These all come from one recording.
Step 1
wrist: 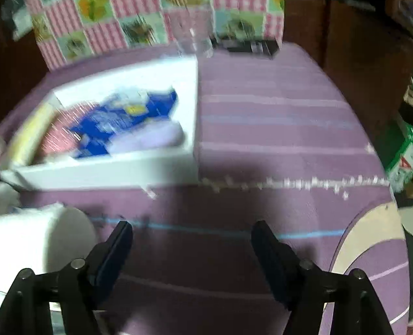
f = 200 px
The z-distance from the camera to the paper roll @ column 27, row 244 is 7.1 centimetres.
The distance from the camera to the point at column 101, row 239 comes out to 13.8 centimetres.
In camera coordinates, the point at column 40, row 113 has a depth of 18.9 centimetres.
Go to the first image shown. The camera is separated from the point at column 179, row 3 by 35.2 centimetres.
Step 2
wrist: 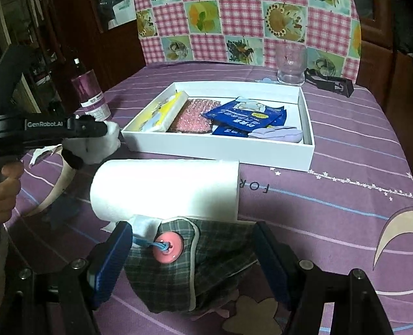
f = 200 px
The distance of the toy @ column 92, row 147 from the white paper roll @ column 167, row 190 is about 12.1 centimetres.
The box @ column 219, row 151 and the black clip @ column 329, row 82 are 37.1 centimetres apart.
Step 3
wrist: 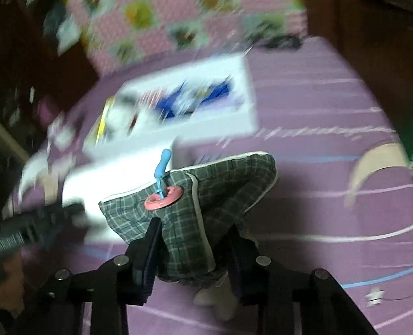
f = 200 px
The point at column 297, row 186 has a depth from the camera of 18.3 centimetres.
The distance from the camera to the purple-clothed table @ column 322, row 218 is 15.4 centimetres.
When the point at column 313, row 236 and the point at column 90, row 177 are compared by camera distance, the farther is the point at column 90, row 177.
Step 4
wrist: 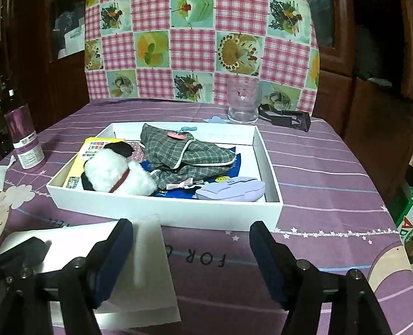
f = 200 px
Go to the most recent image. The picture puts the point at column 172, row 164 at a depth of 21.1 centimetres.
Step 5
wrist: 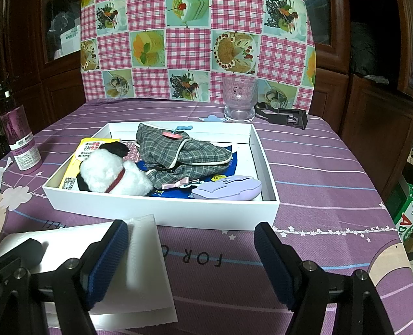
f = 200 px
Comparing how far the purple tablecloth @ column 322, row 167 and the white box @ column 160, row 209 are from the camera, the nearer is the white box.
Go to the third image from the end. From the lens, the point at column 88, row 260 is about 18.8 centimetres away.
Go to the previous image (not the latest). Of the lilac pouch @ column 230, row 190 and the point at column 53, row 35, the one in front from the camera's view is the lilac pouch @ column 230, row 190.
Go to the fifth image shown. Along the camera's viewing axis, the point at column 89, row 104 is 63.7 centimetres out.
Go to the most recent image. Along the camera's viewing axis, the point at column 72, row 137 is 40.5 centimetres out.
